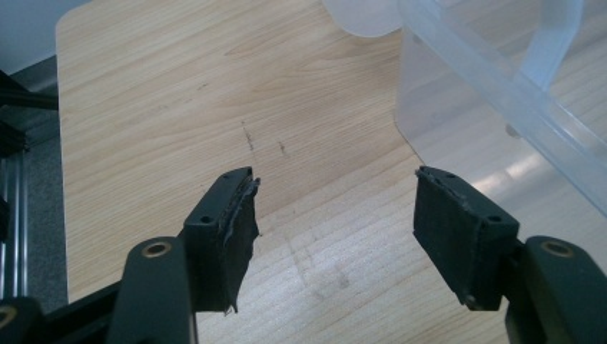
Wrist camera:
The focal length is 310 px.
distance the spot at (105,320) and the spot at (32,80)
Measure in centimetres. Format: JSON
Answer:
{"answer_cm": 167.8}
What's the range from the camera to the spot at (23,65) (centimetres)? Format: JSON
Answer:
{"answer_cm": 124.7}
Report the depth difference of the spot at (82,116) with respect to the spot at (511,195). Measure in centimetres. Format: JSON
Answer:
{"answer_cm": 13.3}
